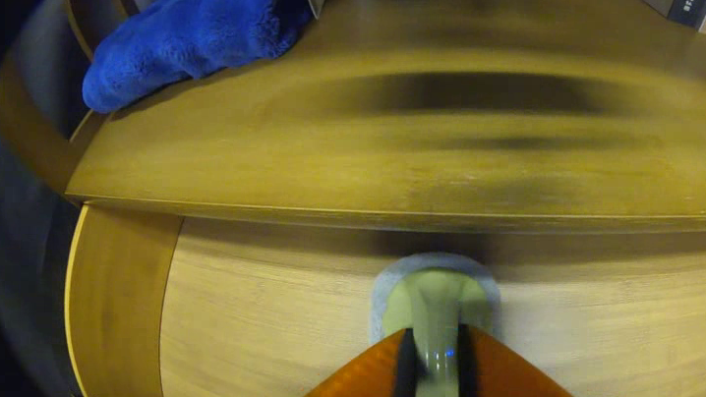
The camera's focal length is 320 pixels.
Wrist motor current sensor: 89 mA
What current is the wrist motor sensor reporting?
89 mA
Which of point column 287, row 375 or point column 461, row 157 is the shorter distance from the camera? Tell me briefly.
Point column 461, row 157, by the look of it.
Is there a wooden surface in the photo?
Yes, there is a wooden surface in view.
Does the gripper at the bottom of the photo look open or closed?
Mostly closed
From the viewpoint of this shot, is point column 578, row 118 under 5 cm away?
No.
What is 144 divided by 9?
144 divided by 9 is 16.
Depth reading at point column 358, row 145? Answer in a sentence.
Point column 358, row 145 sits about 9.6 cm away.
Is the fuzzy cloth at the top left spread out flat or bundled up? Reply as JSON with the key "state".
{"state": "bundled up"}
